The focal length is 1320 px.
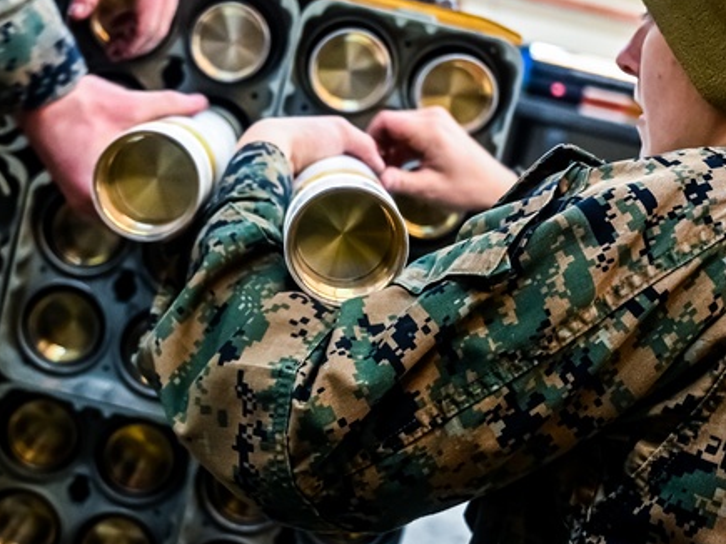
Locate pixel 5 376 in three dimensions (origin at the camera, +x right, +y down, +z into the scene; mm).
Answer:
(-529, 155, 1918)

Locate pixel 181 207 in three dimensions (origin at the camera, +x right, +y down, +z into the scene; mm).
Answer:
(-217, -77, 1560)

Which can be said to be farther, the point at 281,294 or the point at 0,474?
the point at 0,474

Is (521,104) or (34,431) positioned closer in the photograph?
(34,431)

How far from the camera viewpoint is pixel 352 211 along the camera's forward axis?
146 centimetres

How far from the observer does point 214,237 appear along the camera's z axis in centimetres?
142

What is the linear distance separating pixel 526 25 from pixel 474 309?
3978mm

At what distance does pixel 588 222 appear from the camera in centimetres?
120

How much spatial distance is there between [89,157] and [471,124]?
57cm

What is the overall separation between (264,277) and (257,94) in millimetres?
633

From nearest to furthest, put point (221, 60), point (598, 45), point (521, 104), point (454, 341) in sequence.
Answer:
point (454, 341) < point (221, 60) < point (521, 104) < point (598, 45)

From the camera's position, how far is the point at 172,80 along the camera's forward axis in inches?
77.6

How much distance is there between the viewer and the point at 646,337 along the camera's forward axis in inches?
47.0

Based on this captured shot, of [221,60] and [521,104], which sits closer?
[221,60]

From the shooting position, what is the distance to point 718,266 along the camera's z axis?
1185mm

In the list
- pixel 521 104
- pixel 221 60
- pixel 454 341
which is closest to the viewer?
pixel 454 341

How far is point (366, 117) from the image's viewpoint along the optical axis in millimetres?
1971

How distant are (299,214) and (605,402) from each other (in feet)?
1.31

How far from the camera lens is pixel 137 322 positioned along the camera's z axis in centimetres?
197

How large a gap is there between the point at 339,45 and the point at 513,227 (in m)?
0.79

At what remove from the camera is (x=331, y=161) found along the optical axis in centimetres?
158

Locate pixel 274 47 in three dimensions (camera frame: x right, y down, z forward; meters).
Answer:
(-0.13, -0.33, 1.95)

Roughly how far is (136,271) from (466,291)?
0.87 metres
